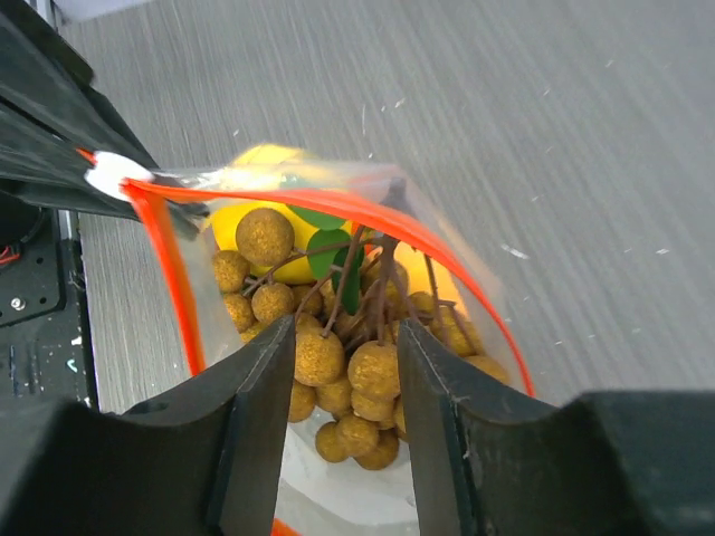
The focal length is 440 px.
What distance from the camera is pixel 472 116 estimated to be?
1.399 feet

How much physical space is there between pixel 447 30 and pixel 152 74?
0.322 metres

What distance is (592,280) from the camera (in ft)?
1.201

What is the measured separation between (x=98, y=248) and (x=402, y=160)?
29.7 cm

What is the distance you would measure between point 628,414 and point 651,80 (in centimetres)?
51.9

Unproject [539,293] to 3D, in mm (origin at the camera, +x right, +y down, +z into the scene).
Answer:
(157, 17, 366)

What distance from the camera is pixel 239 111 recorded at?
448mm

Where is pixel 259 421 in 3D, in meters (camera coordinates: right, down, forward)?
(-0.019, 0.030, 0.090)

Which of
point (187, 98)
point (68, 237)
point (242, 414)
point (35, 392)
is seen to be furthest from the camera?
point (187, 98)

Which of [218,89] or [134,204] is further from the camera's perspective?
[218,89]

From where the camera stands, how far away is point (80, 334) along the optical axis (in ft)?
1.249

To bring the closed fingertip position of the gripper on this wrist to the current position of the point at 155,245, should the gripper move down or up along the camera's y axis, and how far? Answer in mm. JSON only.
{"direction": "up", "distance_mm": 26}

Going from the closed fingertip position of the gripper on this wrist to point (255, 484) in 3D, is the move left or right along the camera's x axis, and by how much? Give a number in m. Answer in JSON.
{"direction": "left", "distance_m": 0.017}

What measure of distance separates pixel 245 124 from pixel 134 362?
0.817 feet

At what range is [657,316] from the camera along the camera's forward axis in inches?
13.88

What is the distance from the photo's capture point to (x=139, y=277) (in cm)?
39.5

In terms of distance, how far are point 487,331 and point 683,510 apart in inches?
13.45

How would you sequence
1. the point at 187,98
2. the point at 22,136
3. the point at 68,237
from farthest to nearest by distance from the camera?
the point at 187,98
the point at 68,237
the point at 22,136

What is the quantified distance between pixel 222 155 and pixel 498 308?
29.6cm

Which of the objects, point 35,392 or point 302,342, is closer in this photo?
point 302,342

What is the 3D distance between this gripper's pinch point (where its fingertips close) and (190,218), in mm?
65

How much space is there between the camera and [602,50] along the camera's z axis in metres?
0.442

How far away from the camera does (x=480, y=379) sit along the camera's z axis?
0.090 meters

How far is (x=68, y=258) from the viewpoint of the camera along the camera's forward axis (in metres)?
0.405

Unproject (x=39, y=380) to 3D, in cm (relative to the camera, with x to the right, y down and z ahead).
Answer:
(-26.5, 9.1, 36.9)

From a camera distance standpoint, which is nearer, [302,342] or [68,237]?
[302,342]

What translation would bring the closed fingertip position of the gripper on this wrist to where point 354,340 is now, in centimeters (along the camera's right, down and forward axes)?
(0.4, 1.6, 7.4)
